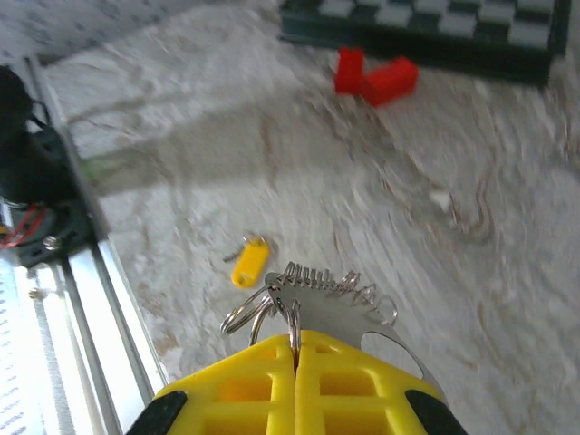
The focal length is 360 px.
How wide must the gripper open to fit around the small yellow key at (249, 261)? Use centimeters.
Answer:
About 2.7 cm
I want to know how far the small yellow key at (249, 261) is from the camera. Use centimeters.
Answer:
About 31.9 cm
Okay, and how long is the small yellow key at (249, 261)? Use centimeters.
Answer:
About 5.1 cm
